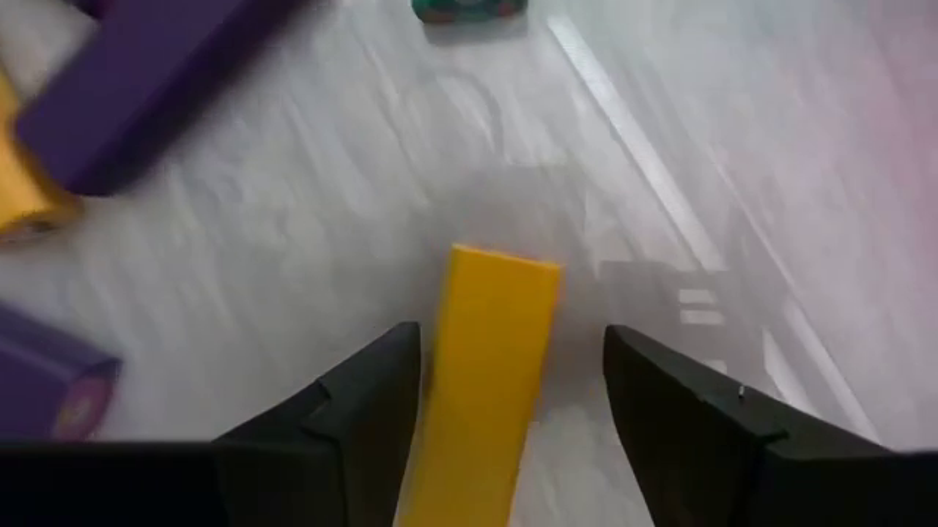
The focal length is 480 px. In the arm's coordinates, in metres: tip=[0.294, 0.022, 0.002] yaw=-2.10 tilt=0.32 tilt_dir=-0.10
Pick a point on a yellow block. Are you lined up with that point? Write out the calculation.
Yellow block: at (484, 366)
Where the gripper would land: (513, 347)
Gap right in the picture ~ -0.006 m
Gap up in the picture ~ -0.004 m
Picture right, in the arm's axes = (cos(yaw), sin(yaw)) = (cos(-2.10), sin(-2.10)) = (-0.505, -0.863)
Picture up, in the arm's axes = (-sin(yaw), cos(yaw)) = (0.863, -0.505)
Move = gap right * picture right + gap up * picture up = -0.006 * (-0.505, -0.863) + (-0.004) * (0.863, -0.505) = (0.000, 0.007) m
Target = tip + move = (0.294, 0.022) + (0.000, 0.007) = (0.294, 0.029) m
Length of the move = sqrt(0.000**2 + 0.007**2) = 0.007 m
Lined up (within 0.02 m)? 0.007 < 0.02, so yes
